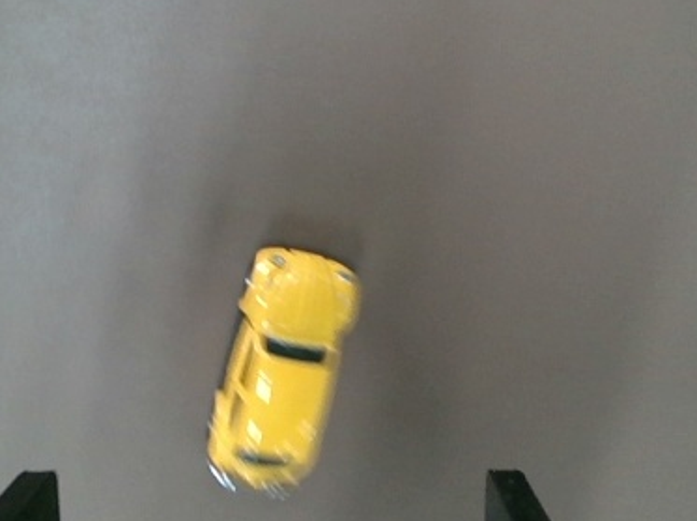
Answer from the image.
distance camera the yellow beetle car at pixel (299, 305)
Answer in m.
0.296 meters.

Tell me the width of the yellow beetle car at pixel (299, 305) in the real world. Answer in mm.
47 millimeters.

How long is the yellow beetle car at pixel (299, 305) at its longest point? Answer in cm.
10.4 centimeters.

